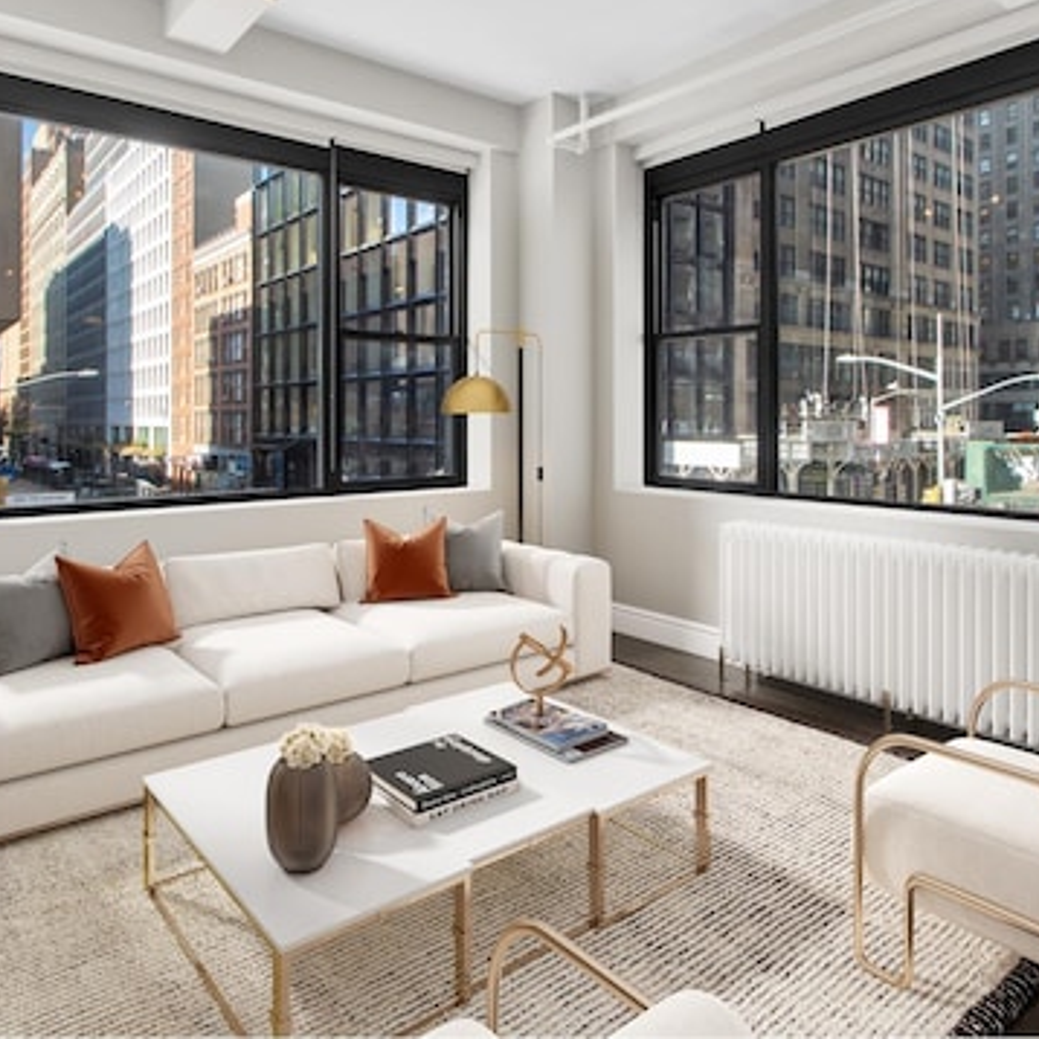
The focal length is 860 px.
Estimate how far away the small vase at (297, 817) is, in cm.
191.1
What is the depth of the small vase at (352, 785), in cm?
210.5
